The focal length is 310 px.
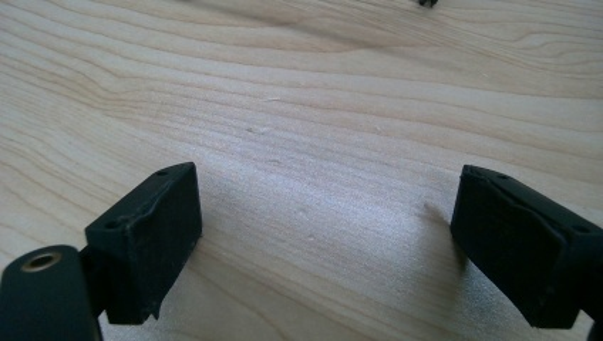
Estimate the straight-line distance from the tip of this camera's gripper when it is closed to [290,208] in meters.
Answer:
0.016

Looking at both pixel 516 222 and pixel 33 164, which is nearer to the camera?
pixel 516 222

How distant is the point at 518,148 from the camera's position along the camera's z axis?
0.115m

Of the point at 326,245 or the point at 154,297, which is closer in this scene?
the point at 154,297

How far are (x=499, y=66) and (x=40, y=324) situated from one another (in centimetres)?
16.7

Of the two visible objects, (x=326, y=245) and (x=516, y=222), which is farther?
(x=326, y=245)

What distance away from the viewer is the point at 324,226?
0.332ft

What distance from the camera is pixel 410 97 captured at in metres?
0.125

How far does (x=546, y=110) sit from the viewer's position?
12.3 cm

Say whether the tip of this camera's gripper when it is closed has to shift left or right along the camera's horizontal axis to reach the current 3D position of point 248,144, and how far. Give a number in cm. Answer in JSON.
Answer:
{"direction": "left", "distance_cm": 2.8}

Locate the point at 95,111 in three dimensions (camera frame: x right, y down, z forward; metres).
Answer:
(-0.081, -0.023, 0.122)

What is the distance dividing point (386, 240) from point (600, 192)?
79 millimetres

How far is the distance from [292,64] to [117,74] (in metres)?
0.074

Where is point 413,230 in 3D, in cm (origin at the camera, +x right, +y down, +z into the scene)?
(3.7, 2.0, 10.1)

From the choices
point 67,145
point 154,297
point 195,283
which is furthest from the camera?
point 67,145

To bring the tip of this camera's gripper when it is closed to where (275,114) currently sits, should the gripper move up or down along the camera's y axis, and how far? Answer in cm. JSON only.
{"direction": "up", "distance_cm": 2.8}

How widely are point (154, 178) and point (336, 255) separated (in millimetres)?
57

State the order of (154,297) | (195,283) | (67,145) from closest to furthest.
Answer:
1. (154,297)
2. (195,283)
3. (67,145)

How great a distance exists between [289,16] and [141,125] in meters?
0.084

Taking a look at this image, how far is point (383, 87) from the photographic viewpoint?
0.127 meters

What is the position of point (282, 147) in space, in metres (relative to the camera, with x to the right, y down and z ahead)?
(-0.007, -0.009, 0.115)

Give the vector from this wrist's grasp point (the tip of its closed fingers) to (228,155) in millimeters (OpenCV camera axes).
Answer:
(-35, -12, 1)

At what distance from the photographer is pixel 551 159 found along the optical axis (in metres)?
0.113

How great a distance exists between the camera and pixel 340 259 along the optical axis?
3.81 inches

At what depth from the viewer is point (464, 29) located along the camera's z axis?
5.63 inches

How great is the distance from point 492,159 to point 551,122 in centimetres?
3.2

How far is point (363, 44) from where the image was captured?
138 mm
